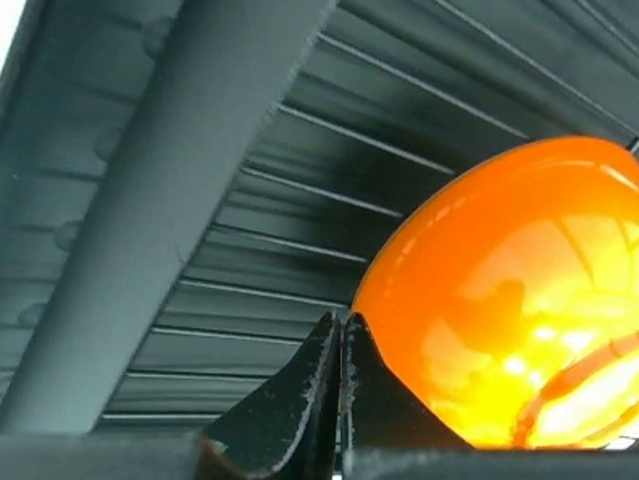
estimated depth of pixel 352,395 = 9.7 cm
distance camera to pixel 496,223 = 16.8 cm
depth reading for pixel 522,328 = 16.6 cm
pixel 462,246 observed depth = 16.7 cm
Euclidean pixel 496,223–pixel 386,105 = 5.2 cm
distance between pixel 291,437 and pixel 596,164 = 14.0 cm
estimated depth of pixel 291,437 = 7.9 cm
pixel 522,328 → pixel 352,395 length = 8.5 cm
